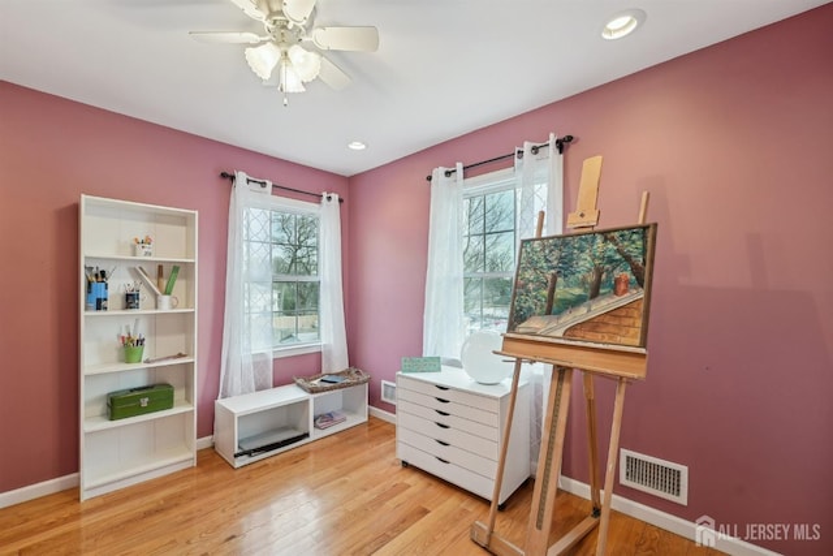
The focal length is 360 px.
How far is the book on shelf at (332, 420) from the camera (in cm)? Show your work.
Endpoints: (313, 424), (346, 416)
Real size ≈ 30.5 cm
Apparent size = √((346 - 313)² + (424 - 416)²) = 34 px
Depth = focal length · real size / apparent size = 360 · 30.5 / 34 = 322.9 cm
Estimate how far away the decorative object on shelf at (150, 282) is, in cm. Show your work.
Endpoints: (135, 266), (160, 295)
Real size ≈ 27.3 cm
Apparent size = √((160 - 135)² + (295 - 266)²) = 38 px
Depth = focal length · real size / apparent size = 360 · 27.3 / 38 = 258.6 cm
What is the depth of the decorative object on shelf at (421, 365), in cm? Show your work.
Endpoints: (401, 365), (441, 364)
Real size ≈ 30.1 cm
Apparent size = √((441 - 401)² + (365 - 364)²) = 40 px
Depth = focal length · real size / apparent size = 360 · 30.1 / 40 = 270.9 cm
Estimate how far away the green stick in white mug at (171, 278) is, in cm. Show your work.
Endpoints: (176, 265), (166, 295)
Real size ≈ 22.8 cm
Apparent size = √((176 - 166)² + (295 - 265)²) = 32 px
Depth = focal length · real size / apparent size = 360 · 22.8 / 32 = 256.5 cm
